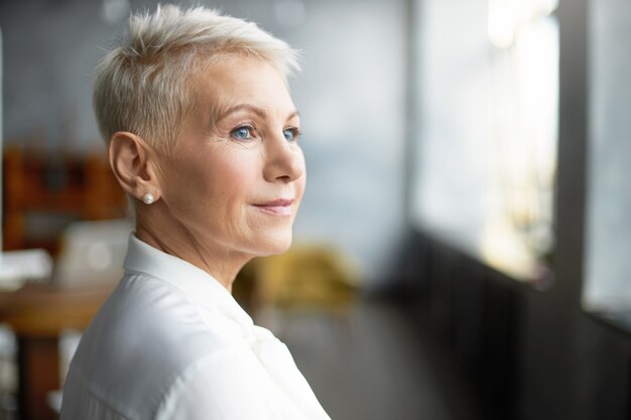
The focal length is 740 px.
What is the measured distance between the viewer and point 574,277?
10.5 feet

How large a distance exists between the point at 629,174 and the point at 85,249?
2519 mm

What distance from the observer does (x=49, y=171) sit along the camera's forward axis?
26.0 feet

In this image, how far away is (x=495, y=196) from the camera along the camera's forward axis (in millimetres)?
6477

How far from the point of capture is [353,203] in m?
8.50

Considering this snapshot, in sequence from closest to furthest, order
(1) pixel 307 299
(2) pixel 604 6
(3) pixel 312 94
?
(2) pixel 604 6
(1) pixel 307 299
(3) pixel 312 94

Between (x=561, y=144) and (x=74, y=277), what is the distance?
2422mm

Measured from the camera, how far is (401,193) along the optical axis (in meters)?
8.52

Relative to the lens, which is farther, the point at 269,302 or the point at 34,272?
the point at 269,302

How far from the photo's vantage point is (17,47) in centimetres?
809

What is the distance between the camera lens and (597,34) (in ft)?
9.73

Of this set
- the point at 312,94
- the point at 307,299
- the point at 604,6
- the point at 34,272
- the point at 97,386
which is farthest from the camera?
the point at 312,94

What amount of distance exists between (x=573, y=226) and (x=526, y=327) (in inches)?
38.1

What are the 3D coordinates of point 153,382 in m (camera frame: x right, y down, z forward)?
(-0.15, 0.16, 0.68)

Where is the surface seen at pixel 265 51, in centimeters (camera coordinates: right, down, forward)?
(-6, -18, 83)

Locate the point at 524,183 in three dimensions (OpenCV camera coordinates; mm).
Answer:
(1487, -186, 5250)

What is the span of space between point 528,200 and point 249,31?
459cm

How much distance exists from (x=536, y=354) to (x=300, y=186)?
3.21 m

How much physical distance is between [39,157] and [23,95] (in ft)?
2.45

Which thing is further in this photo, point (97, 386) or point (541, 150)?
point (541, 150)

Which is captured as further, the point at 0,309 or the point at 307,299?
the point at 307,299

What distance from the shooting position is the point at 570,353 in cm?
325

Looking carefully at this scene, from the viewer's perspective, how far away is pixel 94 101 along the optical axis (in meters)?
0.89
